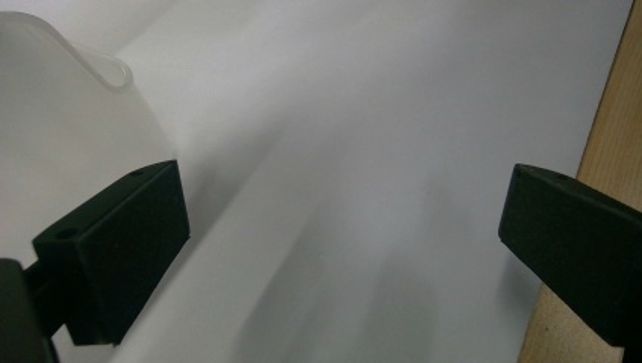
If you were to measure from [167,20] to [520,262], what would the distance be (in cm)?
28.0

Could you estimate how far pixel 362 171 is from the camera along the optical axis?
0.154 metres

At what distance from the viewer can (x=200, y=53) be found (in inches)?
8.76

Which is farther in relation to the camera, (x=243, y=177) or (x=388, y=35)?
(x=388, y=35)

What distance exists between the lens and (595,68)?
6.52 inches

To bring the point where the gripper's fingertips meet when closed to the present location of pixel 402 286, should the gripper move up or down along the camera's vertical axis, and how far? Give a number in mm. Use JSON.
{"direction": "down", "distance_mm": 38}

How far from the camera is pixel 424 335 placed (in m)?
0.115

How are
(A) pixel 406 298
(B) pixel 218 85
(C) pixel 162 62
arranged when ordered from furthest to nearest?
(C) pixel 162 62 → (B) pixel 218 85 → (A) pixel 406 298

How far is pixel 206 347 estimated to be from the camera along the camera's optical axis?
0.405 ft

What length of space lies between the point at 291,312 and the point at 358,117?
0.101 meters

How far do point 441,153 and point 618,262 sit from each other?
0.310ft

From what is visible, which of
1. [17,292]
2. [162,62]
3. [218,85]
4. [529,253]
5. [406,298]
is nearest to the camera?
[17,292]

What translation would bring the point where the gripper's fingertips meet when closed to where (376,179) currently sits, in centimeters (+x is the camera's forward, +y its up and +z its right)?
(4.0, 0.3, 1.5)

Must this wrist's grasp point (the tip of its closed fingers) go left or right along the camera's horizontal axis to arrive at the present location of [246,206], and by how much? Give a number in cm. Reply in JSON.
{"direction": "left", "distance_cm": 4.5}

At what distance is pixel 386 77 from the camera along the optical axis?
0.605 feet

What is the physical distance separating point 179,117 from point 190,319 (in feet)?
0.381

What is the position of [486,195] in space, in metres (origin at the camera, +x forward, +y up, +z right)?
(0.139, -0.006, 0.070)

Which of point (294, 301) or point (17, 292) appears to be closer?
point (17, 292)

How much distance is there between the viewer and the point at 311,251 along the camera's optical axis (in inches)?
5.41

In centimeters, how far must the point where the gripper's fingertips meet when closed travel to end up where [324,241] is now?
3.7

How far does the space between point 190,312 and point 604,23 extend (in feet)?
0.842

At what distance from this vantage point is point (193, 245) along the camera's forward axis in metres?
0.147

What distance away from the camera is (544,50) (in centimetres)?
17.7

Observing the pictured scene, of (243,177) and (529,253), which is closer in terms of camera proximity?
(529,253)

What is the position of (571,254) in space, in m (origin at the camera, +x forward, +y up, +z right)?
(0.073, -0.016, 0.056)

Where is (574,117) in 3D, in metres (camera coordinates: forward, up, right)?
(0.153, 0.030, 0.119)

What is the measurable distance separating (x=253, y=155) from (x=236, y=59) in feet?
0.267
